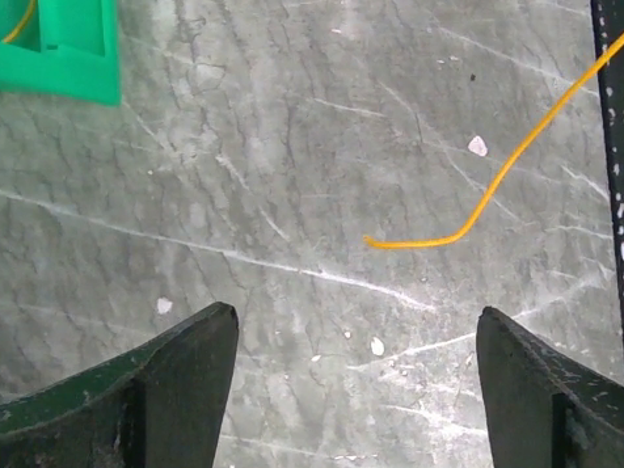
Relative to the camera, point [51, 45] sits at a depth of 0.196 meters.
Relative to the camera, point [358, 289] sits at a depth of 0.258 meters.
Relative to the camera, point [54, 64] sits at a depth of 0.191 meters.
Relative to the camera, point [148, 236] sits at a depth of 0.244 meters.
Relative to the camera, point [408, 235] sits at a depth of 0.262 meters.
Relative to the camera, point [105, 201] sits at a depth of 0.241 meters.
